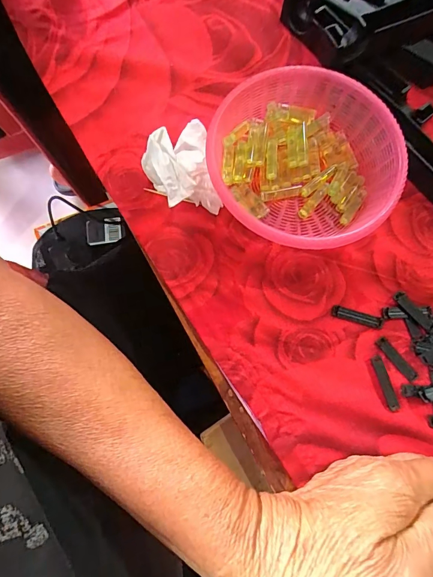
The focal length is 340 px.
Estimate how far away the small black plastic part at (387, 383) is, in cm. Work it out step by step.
Edge pixels: (374, 356), (396, 411)
Actual size ≈ 5.2 cm
Size in the image = √((396 − 374)² + (411 − 356)²) = 59 px
Distance = focal length × actual size / size in the image = 340 × 5.2 / 59 = 30.0 cm
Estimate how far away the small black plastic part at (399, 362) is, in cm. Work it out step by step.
Edge pixels: (378, 339), (415, 380)
Actual size ≈ 4.9 cm
Size in the image = √((415 − 378)² + (380 − 339)²) = 55 px
Distance = focal length × actual size / size in the image = 340 × 4.9 / 55 = 30.3 cm
